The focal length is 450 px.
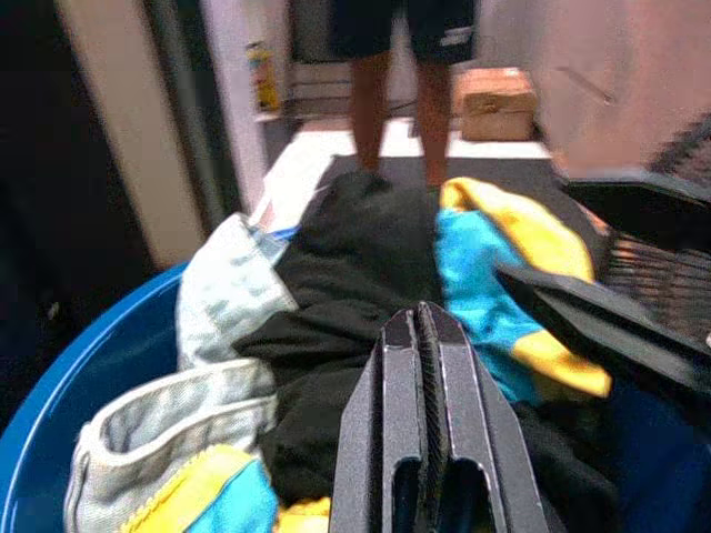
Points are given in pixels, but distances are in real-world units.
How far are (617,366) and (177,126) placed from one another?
928 mm

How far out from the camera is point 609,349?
0.128 meters

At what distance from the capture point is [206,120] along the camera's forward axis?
970 millimetres

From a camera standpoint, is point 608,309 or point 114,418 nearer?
point 608,309

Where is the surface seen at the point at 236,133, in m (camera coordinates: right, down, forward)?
(-0.292, -0.319, 1.080)

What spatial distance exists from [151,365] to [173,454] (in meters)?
0.098

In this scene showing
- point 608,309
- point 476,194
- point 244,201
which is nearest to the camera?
point 608,309

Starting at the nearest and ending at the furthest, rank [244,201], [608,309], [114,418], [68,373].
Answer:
[608,309]
[114,418]
[68,373]
[244,201]

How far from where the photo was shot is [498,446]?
0.070 m

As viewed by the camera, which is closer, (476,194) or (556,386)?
(556,386)

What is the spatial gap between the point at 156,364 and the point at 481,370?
0.240 metres

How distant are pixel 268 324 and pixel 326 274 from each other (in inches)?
1.95

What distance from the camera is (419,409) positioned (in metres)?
0.075

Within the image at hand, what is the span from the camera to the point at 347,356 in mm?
227

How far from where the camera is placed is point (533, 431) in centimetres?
21.9

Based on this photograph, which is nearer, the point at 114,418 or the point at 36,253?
the point at 114,418

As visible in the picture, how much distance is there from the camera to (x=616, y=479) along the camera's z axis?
221mm

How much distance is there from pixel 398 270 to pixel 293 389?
0.094 m

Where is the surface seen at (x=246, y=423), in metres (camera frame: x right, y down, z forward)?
(-0.052, 0.072, 0.209)

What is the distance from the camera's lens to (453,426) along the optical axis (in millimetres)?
70

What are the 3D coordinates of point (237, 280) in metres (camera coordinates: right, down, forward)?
(-0.064, 0.007, 0.238)

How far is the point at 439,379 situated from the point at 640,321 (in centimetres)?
8.1

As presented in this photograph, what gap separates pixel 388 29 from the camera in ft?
3.377
